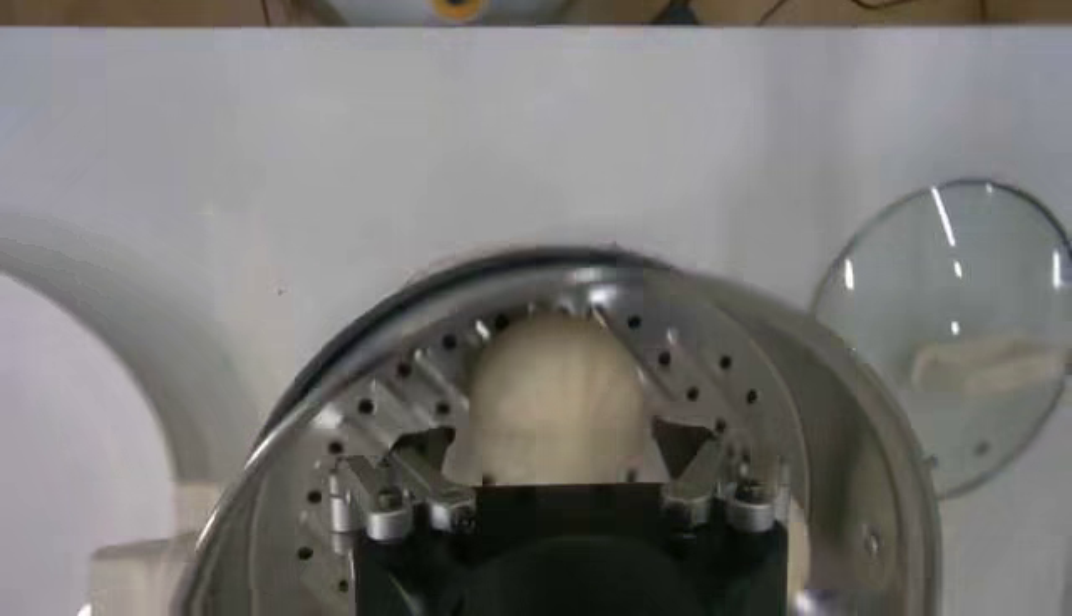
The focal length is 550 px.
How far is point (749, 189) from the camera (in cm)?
42.1
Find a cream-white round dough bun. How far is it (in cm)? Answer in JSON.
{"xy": [558, 389], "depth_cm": 22.6}
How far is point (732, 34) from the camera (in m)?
0.40
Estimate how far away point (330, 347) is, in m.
0.22
